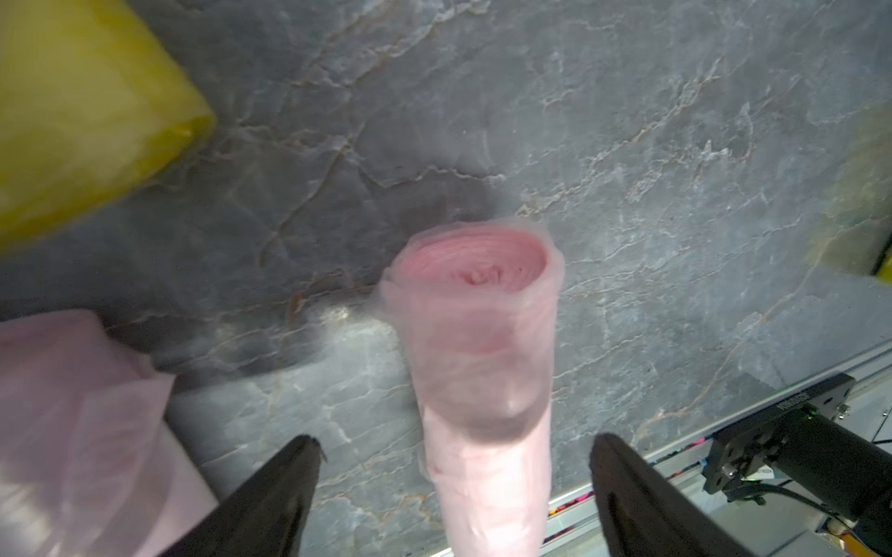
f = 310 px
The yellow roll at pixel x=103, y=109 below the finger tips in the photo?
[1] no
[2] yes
1
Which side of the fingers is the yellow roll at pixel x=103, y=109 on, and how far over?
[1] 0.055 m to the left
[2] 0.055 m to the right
1
